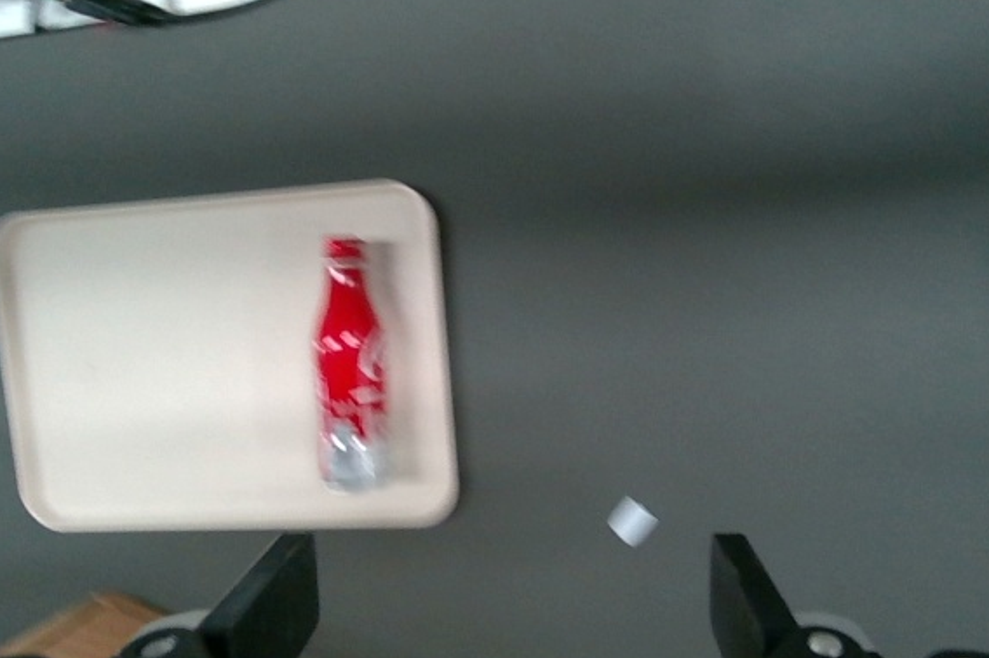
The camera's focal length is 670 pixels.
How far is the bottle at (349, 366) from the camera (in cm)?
52.2
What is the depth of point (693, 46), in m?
0.483
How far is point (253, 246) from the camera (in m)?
0.540
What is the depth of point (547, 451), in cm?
52.6
